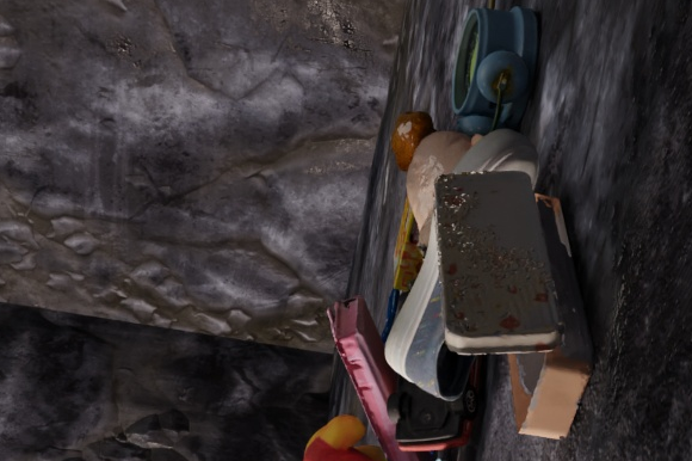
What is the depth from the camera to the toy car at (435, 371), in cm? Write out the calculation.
Edges: (425, 265), (437, 448)
Physical size across the view ≈ 17.4 cm
Size in pixels = √((437 - 425)² + (448 - 265)²) = 183 px
Focal length ≈ 1090 px
Depth = focal length · physical size / size in pixels = 1090 · 17.4 / 183 = 103.6 cm
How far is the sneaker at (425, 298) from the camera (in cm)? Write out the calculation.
Edges: (505, 129), (414, 386)
Physical size across the view ≈ 22.4 cm
Size in pixels = √((505 - 414)² + (386 - 129)²) = 273 px
Depth = focal length · physical size / size in pixels = 1090 · 22.4 / 273 = 89.4 cm
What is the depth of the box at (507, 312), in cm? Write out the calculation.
Edges: (501, 170), (541, 437)
Physical size across the view ≈ 18.6 cm
Size in pixels = √((541 - 501)² + (437 - 170)²) = 270 px
Depth = focal length · physical size / size in pixels = 1090 · 18.6 / 270 = 75.1 cm
